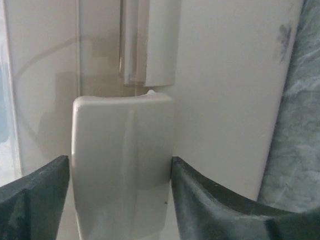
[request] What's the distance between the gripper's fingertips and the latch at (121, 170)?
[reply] approximately 2 cm
